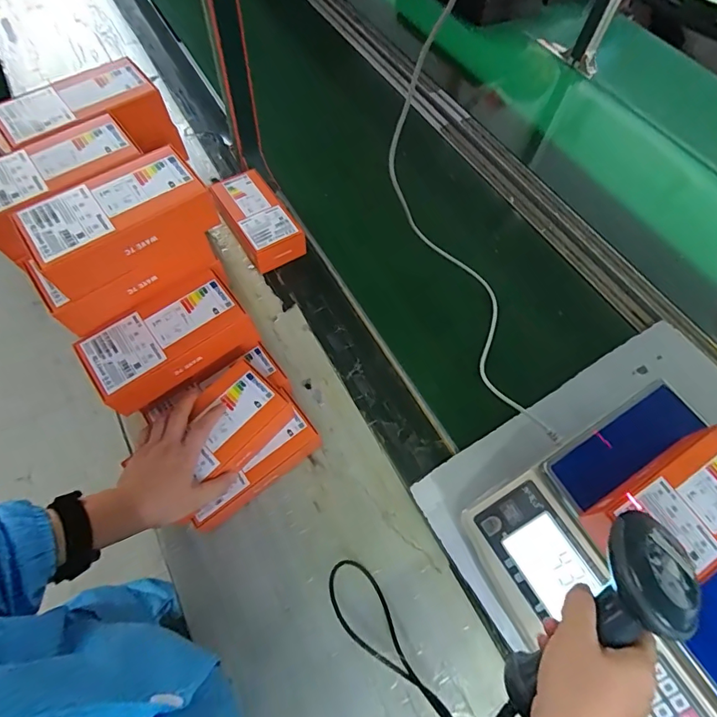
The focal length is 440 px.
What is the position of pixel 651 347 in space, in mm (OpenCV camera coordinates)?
(490, -21, 723)

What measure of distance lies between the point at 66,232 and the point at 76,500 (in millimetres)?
266

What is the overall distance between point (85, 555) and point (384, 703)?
0.360 metres

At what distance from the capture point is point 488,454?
2.072 feet

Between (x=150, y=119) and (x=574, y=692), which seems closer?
(x=574, y=692)

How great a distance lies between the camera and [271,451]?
58.8 centimetres

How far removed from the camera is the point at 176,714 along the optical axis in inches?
11.68

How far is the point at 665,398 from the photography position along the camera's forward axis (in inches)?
22.14

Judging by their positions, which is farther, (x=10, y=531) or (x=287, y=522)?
(x=287, y=522)

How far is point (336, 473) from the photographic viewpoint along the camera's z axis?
626 mm

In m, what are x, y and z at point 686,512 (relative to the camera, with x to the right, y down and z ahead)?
(0.322, 0.149, 0.438)

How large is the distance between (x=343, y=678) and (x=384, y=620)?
0.236ft

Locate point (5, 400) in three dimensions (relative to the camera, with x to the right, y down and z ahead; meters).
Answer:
(-1.162, 0.131, 1.495)

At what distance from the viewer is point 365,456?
63.8 cm

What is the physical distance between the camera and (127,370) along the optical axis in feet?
1.678

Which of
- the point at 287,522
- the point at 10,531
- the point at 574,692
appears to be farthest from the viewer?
the point at 287,522

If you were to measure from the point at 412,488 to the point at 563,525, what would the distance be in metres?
0.187

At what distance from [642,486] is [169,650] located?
0.455 meters

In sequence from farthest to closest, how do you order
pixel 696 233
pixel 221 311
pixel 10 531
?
pixel 696 233 > pixel 221 311 > pixel 10 531

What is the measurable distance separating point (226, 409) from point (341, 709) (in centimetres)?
35.6

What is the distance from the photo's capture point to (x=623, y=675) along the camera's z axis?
0.313 metres

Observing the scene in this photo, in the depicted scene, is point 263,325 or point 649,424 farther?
point 263,325

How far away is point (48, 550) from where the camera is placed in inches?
15.80
